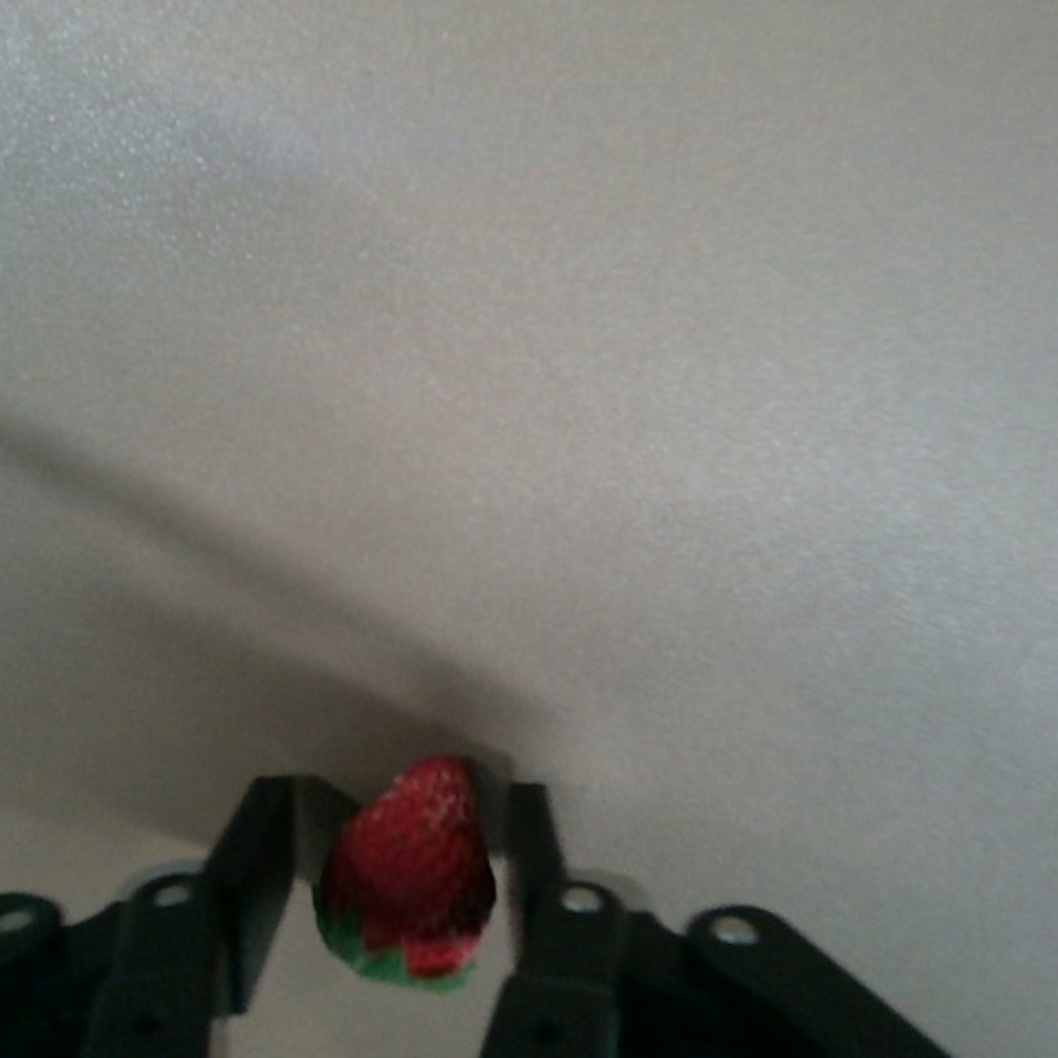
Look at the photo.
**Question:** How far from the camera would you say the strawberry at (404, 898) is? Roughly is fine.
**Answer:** 14 cm

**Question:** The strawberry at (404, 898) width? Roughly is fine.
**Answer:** 3 cm

